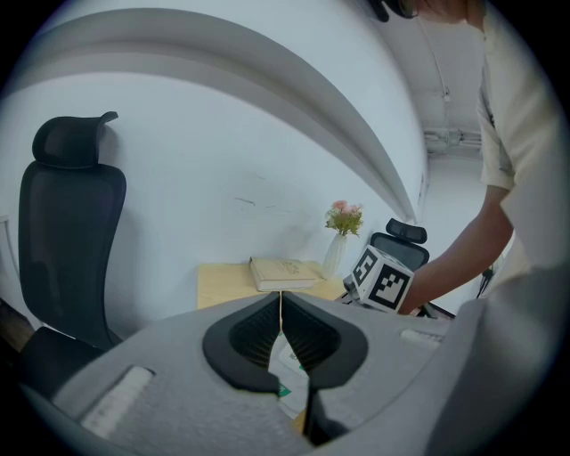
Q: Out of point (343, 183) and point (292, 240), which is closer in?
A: point (292, 240)
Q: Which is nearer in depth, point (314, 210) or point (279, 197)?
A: point (279, 197)
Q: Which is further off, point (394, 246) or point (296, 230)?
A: point (394, 246)
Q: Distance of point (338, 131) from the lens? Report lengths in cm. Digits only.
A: 61.5
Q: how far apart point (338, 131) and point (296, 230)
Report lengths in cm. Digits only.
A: 59.0
